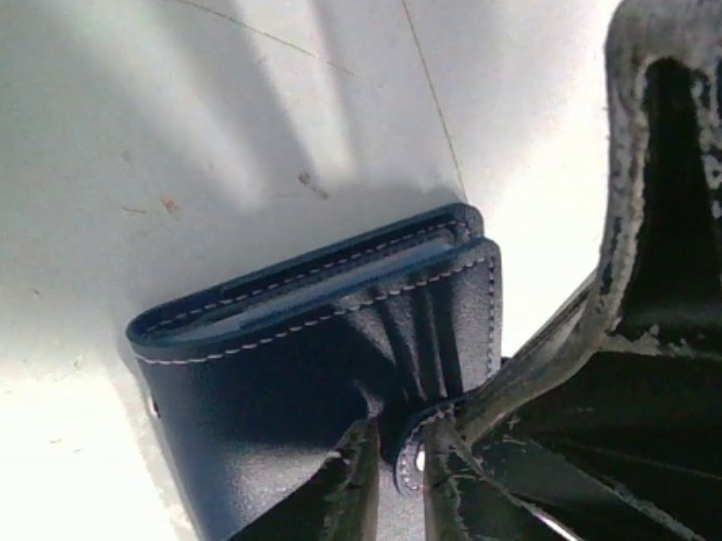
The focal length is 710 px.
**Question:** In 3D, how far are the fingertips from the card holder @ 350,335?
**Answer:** The separation between the fingertips and the card holder @ 350,335 measures 2.5 cm.

